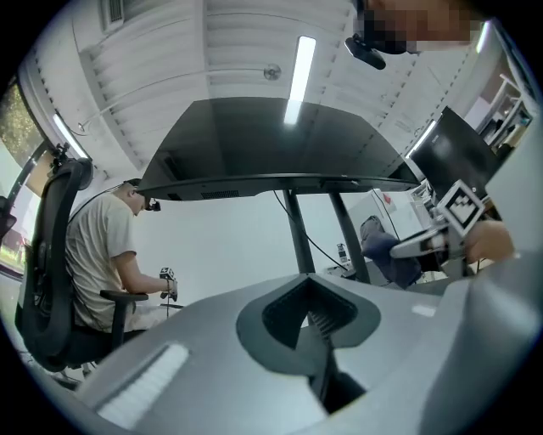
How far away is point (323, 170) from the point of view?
0.37 meters

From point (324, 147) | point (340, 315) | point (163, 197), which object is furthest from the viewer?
point (324, 147)

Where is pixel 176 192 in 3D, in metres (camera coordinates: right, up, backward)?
(-0.267, 0.066, -0.312)

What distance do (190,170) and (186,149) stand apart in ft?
0.38

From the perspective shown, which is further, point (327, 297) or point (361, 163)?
point (361, 163)

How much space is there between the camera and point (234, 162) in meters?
0.34

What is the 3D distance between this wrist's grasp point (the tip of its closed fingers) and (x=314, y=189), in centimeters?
34.0

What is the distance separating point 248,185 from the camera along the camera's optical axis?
34.2 cm

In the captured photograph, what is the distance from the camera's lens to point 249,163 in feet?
1.13

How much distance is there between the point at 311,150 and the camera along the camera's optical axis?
40.5cm

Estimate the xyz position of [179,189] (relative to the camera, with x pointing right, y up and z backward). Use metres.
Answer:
(-0.253, 0.074, -0.305)

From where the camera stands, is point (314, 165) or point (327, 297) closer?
point (327, 297)

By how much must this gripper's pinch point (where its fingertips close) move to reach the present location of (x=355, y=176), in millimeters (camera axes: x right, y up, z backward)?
(268, 185, -262)

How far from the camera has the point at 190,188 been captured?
311mm

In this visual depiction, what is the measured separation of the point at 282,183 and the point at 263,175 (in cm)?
6.0

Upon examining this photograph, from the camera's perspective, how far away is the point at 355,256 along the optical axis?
39.2 centimetres

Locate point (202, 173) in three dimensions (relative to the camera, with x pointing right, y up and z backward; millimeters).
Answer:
(-188, 115, -315)

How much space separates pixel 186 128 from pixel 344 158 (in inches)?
25.33

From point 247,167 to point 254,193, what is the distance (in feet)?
0.25

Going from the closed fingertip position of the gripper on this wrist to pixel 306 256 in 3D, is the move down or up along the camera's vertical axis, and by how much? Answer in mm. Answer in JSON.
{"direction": "down", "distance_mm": 74}

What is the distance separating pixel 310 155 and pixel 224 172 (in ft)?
0.91

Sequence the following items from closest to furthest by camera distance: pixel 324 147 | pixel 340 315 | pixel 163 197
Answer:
pixel 340 315 → pixel 163 197 → pixel 324 147

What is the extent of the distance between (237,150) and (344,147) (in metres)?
0.42

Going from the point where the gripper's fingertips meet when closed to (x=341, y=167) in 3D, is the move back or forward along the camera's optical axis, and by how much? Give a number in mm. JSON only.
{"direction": "forward", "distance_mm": 274}

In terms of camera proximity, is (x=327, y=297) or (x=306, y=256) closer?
(x=327, y=297)

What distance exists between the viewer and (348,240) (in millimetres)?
422

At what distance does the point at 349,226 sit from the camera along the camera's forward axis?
438 mm
